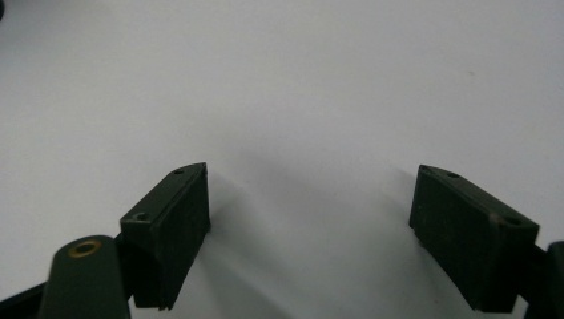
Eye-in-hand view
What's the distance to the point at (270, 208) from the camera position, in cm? The point at (270, 208) sits about 10.6 cm away.
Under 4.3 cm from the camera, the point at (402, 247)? No
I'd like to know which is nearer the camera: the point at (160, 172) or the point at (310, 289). the point at (310, 289)
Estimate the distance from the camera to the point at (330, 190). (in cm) 10.9 cm, roughly.
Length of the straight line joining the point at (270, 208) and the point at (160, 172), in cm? Roughly 4.7 cm in a straight line.
